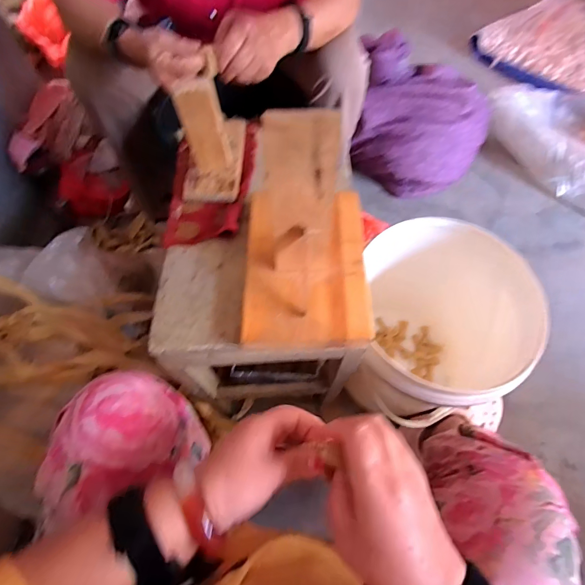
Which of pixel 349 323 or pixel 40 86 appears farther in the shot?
pixel 40 86

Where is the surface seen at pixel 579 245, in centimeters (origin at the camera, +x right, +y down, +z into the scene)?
(82.7, -13.6, 105.1)

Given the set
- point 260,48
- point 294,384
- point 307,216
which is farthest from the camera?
point 294,384

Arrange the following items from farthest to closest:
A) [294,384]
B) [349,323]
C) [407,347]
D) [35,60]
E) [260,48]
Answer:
1. [35,60]
2. [407,347]
3. [294,384]
4. [260,48]
5. [349,323]

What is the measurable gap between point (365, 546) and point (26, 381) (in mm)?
535

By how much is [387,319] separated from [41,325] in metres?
0.787

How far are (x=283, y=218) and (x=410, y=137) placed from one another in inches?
30.42

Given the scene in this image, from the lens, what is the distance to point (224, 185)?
49.4cm

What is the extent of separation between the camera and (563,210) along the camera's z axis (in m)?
1.093

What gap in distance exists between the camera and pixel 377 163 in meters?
1.021

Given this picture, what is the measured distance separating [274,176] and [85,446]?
29.2 cm

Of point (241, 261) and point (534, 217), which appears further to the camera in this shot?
point (534, 217)

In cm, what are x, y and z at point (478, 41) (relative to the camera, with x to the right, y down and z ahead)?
(70.1, -94.9, 137.7)

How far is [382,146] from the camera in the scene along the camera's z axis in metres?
0.988

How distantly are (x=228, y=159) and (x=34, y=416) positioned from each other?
18.74 inches

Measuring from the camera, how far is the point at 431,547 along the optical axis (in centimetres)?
24.8

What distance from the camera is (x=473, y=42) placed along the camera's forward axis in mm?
1387

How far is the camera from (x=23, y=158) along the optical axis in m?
0.924

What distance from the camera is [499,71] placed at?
1.349m

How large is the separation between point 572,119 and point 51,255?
1580mm

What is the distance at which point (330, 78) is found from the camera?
0.682m

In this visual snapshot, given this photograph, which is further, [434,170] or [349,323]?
[434,170]

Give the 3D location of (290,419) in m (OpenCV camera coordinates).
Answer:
(-0.002, 0.114, 0.326)
